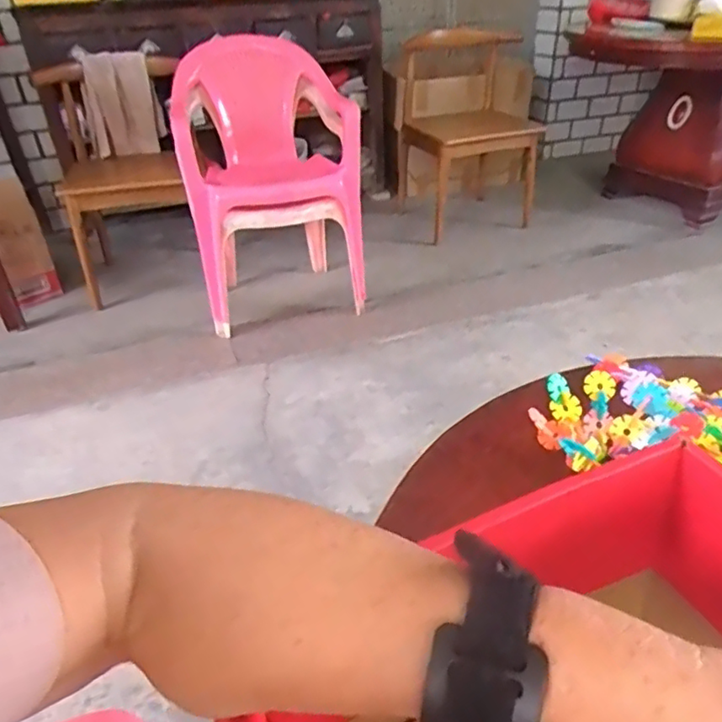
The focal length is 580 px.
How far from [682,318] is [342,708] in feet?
5.910

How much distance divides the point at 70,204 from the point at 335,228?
32.31 inches

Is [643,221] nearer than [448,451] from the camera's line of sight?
No

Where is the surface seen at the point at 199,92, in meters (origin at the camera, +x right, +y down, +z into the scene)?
(-0.471, -0.781, 1.693)

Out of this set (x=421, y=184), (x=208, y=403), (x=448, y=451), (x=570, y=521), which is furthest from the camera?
(x=421, y=184)

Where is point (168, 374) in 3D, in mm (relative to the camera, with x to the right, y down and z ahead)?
(-546, 39, 1656)

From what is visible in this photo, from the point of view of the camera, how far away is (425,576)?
0.208 m

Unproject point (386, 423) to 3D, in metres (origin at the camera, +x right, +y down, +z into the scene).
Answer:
(0.065, 0.158, 1.470)

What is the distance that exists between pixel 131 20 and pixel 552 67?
68.72 inches

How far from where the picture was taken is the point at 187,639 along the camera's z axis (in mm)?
206

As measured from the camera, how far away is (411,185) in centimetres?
243.4

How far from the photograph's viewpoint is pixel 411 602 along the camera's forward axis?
202mm

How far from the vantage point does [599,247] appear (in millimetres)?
2075

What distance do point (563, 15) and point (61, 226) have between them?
2.231 meters

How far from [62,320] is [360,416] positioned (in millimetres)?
972

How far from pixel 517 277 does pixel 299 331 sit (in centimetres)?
77.5

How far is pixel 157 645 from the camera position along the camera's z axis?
0.211 m

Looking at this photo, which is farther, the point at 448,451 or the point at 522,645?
the point at 448,451

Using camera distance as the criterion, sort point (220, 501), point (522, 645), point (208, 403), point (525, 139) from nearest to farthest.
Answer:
point (522, 645) → point (220, 501) → point (208, 403) → point (525, 139)

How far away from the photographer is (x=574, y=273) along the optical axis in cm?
199.3

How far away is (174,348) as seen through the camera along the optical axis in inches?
67.22

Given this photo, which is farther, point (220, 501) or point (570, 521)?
point (570, 521)

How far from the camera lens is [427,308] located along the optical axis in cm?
186.8
